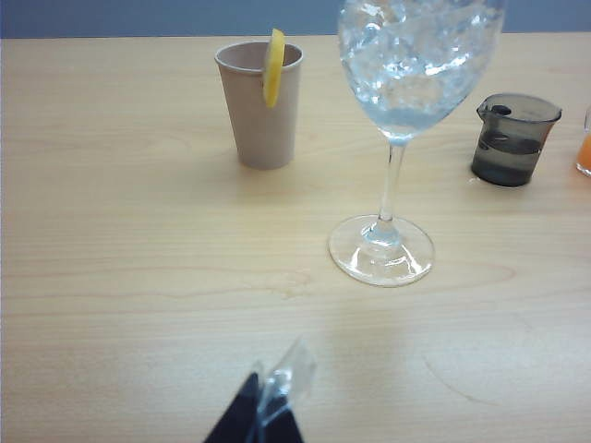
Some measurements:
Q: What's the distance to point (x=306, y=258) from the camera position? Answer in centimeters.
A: The depth is 29.2 centimeters.
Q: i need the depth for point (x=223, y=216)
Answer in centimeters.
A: Maybe 32.9 centimeters.
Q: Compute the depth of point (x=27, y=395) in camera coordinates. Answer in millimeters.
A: Roughly 214 millimeters from the viewpoint.
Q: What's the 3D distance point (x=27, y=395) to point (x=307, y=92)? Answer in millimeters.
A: About 426 millimeters apart.
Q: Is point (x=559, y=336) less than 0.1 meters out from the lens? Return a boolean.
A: false
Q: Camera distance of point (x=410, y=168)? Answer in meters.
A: Somewhere near 0.386 meters.
